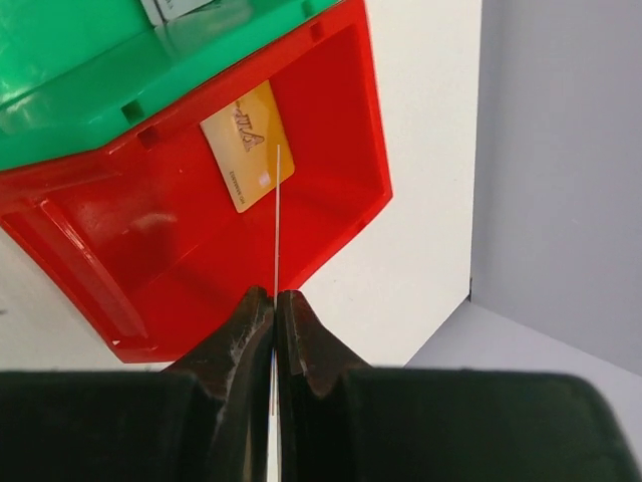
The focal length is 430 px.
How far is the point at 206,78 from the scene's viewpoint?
16.0cm

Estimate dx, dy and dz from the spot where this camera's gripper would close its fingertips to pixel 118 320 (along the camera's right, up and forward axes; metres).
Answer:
(-0.083, -0.022, 0.056)

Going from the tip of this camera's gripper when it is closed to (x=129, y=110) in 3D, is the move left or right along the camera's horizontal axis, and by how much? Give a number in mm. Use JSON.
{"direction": "left", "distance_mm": 49}

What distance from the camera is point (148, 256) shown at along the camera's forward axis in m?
0.246

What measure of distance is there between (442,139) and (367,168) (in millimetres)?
228

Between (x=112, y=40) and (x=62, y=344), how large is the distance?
164mm

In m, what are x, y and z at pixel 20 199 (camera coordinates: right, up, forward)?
(-0.115, 0.016, 0.155)

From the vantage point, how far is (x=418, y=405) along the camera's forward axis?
1.25 inches

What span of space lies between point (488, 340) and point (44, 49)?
611 mm

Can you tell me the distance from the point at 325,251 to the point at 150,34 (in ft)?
0.471

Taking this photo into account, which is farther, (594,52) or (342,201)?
(594,52)

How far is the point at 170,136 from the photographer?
155 millimetres

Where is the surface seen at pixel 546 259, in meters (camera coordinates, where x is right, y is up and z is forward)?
(0.278, -0.023, 0.563)

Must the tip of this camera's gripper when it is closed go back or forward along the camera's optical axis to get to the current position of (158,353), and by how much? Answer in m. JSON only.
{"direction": "forward", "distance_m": 0.064}

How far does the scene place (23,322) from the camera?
21.0cm

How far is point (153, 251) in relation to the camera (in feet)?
0.810

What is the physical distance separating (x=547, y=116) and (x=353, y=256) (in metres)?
0.261

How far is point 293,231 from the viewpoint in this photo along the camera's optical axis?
26.3 centimetres

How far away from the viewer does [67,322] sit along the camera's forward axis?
0.228 meters

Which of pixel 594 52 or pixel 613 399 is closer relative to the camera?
pixel 594 52

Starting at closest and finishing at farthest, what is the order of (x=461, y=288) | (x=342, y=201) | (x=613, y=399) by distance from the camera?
(x=342, y=201) → (x=613, y=399) → (x=461, y=288)

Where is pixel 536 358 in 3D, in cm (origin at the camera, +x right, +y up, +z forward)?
(28.0, -15.5, 59.2)

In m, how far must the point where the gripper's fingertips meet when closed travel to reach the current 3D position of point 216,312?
0.088

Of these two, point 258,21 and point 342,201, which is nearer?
point 258,21

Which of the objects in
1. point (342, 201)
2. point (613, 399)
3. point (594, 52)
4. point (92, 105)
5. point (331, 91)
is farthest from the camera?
point (613, 399)

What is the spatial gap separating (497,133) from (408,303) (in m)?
0.224

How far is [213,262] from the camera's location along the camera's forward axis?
9.98 inches
